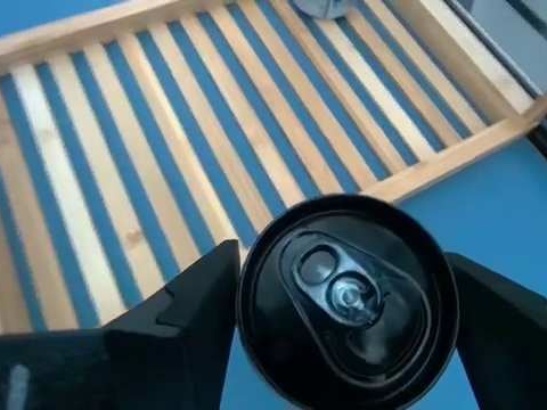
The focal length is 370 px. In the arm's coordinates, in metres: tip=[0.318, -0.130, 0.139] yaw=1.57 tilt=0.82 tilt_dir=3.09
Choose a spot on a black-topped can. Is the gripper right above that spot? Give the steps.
Black-topped can: pixel (345, 298)
Where the gripper would land: (353, 268)
Offset right in the image ≈ -0.004 m
Offset up in the image ≈ -0.012 m
Image right, in the arm's axes = (cos(yaw), sin(yaw)) = (cos(1.57), sin(1.57)) = (0.001, 1.000)
Image up, in the arm's axes = (-sin(yaw), cos(yaw)) = (-1.000, 0.001)
Move = offset right × image right + offset up × image up = -0.004 × (0.001, 1.000) + (-0.012) × (-1.000, 0.001) = (0.012, -0.004) m
Goal = tip + move = (0.318, -0.130) + (0.012, -0.004) = (0.330, -0.134) m
Distance to move = √(0.012² + (-0.004)²) = 0.013 m
Lined up (within 0.02 m)? 0.013 < 0.02, so yes
